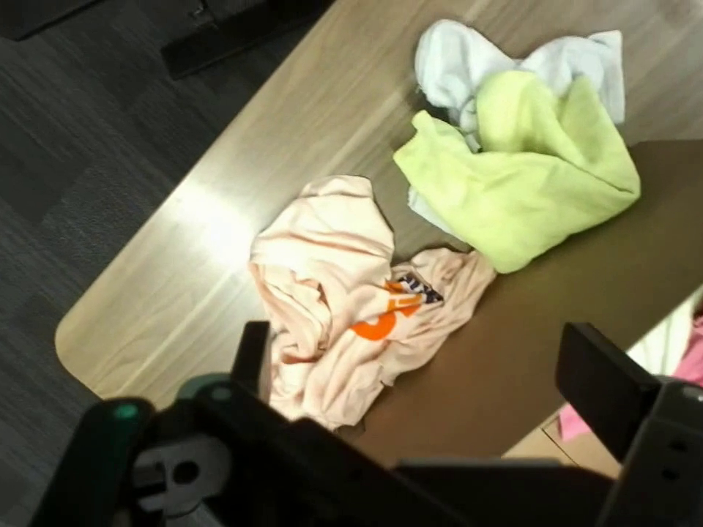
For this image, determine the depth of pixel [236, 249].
604 mm

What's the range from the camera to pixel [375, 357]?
554 mm

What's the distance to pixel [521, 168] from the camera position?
515 mm

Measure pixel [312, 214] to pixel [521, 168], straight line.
215 mm

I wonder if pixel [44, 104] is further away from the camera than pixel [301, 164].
yes

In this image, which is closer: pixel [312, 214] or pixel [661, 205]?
pixel [661, 205]

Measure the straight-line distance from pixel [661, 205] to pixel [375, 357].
288 mm

